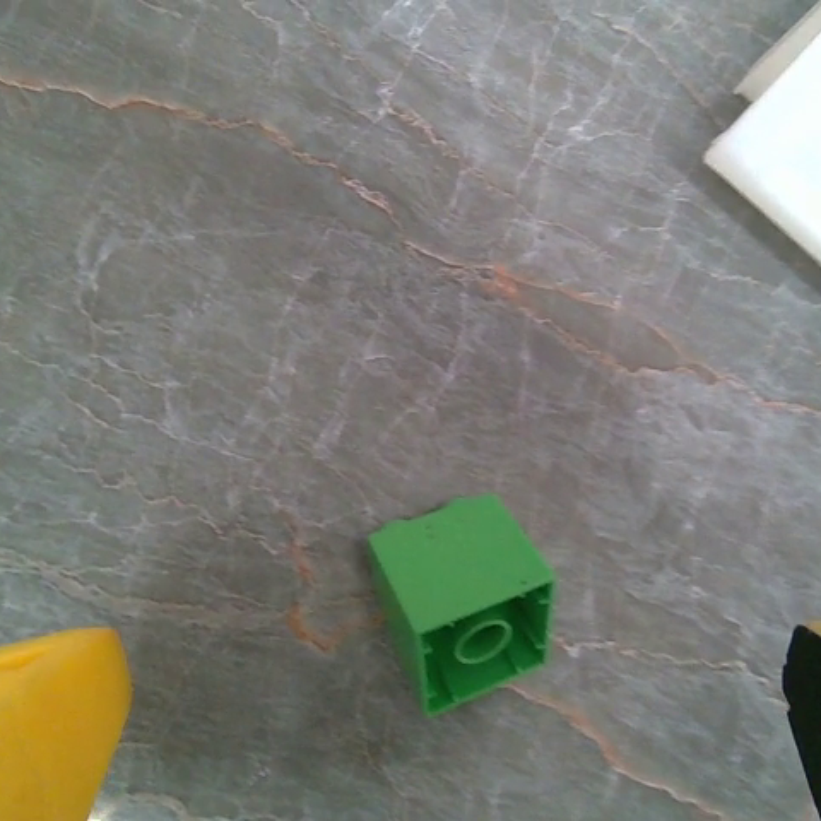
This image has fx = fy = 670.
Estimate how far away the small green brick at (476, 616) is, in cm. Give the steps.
Real span ~ 4.2 cm
Endpoints: (434, 509), (503, 682)
Span in pixels = sqrt((503 - 434)**2 + (682 - 509)**2) = 186 px
Depth = focal length * real span / span in pixels = 670 * 4.2 / 186 = 15.1 cm
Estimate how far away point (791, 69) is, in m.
0.162
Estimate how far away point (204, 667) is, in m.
0.146
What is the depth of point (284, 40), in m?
0.180
